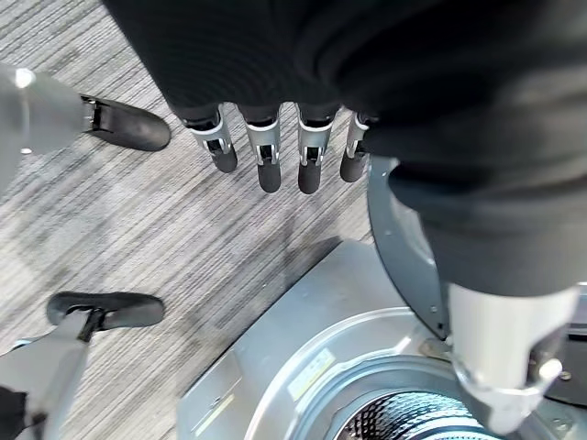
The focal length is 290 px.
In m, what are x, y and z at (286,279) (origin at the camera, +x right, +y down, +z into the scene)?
(-0.029, 0.095, 0.629)

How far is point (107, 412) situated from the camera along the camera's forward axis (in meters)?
0.56

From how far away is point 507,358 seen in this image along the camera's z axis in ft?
0.21

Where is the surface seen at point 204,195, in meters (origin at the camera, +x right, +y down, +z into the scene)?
(-0.180, -0.076, 0.536)

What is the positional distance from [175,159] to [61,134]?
179 millimetres

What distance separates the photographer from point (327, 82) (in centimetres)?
6.1

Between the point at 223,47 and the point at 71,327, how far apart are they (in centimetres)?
50.6

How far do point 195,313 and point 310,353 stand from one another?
0.847 feet

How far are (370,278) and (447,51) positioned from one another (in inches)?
18.86

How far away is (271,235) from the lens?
1.942ft

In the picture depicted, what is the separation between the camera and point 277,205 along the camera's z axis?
0.58 m

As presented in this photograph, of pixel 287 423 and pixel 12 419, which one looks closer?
pixel 12 419

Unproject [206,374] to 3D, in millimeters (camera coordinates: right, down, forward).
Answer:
(-182, 271, 559)

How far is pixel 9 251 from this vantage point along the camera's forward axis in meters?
0.45

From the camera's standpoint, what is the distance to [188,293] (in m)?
0.56

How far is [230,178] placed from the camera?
0.55 meters

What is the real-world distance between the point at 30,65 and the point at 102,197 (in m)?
0.21

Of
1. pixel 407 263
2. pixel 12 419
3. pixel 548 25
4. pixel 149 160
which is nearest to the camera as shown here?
pixel 548 25

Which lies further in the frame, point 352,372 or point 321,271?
point 321,271

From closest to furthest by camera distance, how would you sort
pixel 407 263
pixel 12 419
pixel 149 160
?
1. pixel 12 419
2. pixel 407 263
3. pixel 149 160

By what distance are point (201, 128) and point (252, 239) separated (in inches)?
18.14

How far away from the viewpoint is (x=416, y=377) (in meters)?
0.37

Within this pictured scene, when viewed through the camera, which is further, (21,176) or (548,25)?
(21,176)
